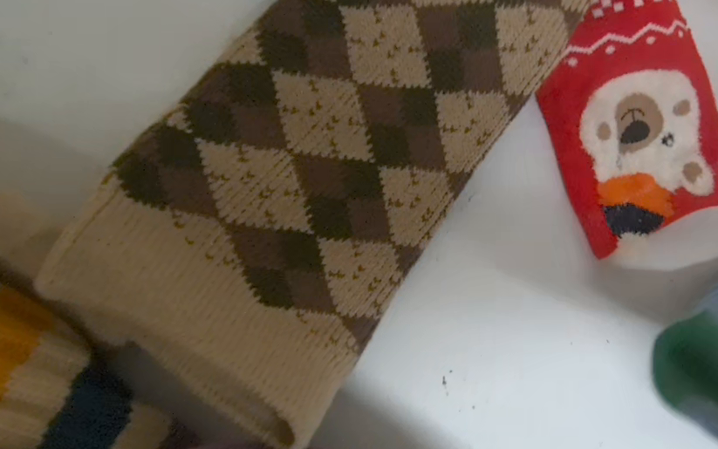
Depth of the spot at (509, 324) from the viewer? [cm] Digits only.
19.6
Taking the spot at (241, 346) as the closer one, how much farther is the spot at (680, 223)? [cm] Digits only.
7.1
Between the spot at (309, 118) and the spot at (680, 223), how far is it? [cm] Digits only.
15.4
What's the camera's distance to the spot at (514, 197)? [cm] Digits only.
20.0
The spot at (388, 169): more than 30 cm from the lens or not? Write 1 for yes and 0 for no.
0
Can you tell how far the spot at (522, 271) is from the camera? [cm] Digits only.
19.9
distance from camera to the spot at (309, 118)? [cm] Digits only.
17.8
